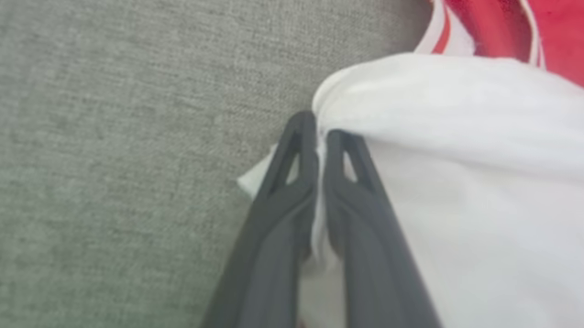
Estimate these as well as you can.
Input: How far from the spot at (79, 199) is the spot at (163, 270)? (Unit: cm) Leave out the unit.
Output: 2.6
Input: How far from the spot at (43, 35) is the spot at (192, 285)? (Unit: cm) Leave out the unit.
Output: 7.3
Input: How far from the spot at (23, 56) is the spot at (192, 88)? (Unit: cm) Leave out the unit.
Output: 4.1
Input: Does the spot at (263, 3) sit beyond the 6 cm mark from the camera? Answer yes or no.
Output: Yes
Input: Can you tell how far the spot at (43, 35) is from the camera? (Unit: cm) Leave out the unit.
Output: 11.8
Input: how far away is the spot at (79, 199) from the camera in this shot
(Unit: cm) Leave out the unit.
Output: 11.1
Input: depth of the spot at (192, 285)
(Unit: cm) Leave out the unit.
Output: 11.3
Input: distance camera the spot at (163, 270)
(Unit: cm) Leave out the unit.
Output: 11.2
